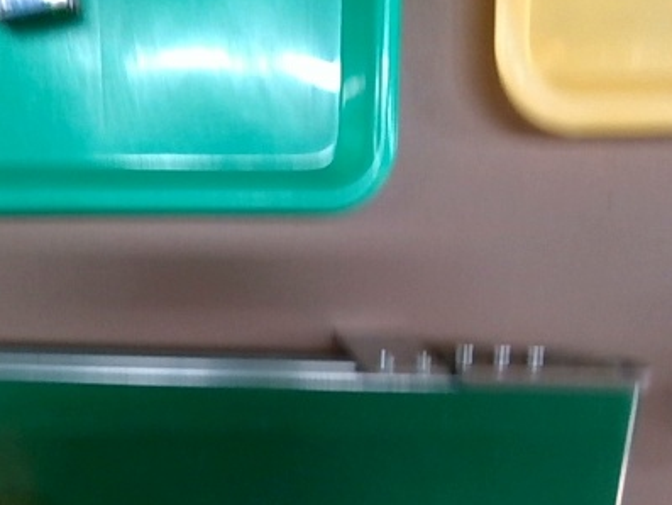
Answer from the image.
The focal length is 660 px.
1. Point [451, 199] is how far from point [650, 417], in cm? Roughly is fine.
About 15 cm
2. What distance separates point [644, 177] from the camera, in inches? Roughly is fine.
About 13 in
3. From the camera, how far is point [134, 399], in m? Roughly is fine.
About 0.23 m
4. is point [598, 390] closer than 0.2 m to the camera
No
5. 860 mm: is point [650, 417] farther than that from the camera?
No
